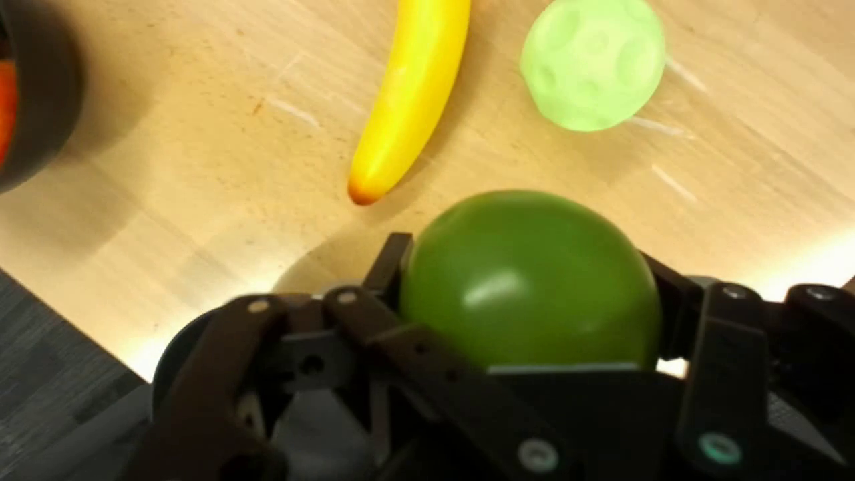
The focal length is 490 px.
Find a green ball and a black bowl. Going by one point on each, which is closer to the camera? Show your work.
Green ball: pixel (592, 61), depth ≈ 23.4 cm
Black bowl: pixel (45, 57), depth ≈ 30.7 cm
Comparison: 23.4 < 30.7
Answer: green ball
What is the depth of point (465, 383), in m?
0.081
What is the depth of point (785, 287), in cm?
27.2
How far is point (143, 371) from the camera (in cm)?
39.6
